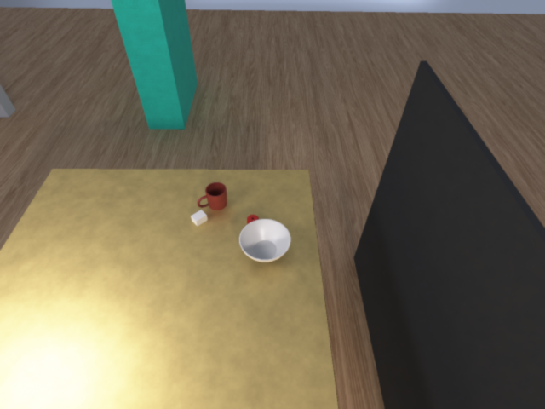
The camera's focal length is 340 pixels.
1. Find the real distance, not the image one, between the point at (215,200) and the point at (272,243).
~26.2 centimeters
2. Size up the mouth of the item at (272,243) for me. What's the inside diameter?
~16.3 centimeters
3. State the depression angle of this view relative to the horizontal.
~47°
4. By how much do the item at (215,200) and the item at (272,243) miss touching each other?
~16.0 centimeters
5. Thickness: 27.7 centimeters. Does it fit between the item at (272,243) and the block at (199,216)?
no
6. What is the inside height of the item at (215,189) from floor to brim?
~7.2 centimeters
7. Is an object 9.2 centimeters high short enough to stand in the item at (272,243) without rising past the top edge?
no
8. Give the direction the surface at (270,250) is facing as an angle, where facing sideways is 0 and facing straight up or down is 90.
~89°
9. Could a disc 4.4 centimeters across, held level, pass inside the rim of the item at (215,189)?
yes
